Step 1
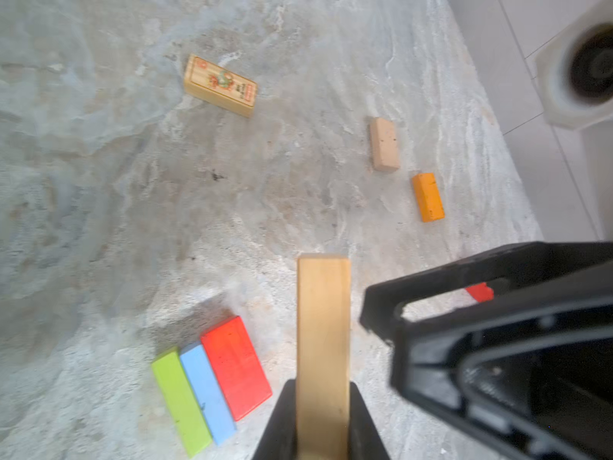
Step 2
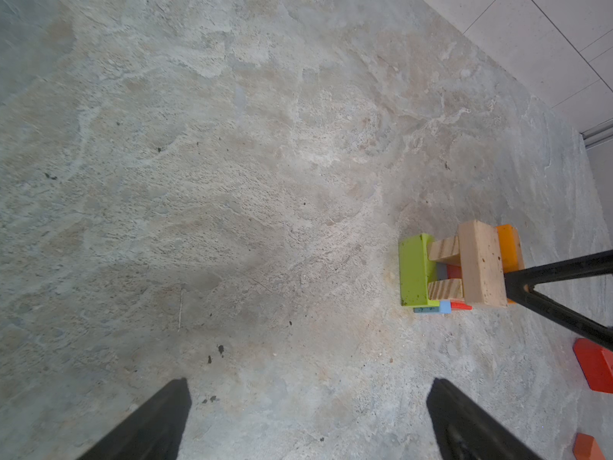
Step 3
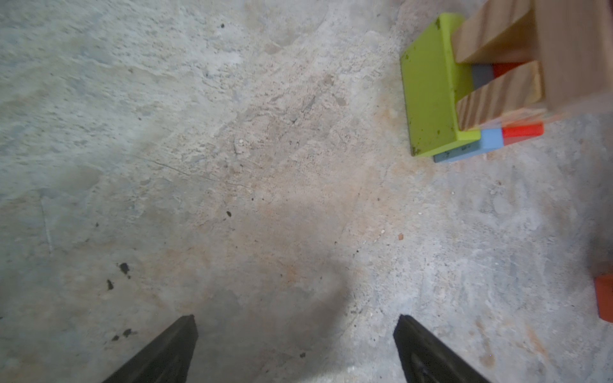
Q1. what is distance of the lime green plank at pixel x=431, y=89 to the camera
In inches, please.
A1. Roughly 4.5 in.

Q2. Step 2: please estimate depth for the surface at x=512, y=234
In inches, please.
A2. Looks like 8.3 in.

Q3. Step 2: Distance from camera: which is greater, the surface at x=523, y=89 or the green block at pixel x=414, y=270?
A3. The surface at x=523, y=89 is further away.

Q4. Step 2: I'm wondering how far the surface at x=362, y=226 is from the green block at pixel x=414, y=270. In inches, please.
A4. 2.4 in or so.

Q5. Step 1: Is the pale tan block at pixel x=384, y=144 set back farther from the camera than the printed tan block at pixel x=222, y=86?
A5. yes

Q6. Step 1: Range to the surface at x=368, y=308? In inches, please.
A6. Estimated at 4.0 in.

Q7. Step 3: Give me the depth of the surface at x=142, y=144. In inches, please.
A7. 4.0 in.

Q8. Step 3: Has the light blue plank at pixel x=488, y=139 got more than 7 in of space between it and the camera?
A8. no

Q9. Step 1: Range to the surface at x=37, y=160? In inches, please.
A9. Estimated at 7.4 in.

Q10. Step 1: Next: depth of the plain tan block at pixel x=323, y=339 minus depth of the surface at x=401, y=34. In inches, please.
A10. Around -13.4 in, I think.

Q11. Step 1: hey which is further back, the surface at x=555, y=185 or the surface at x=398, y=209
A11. The surface at x=555, y=185 is further away.

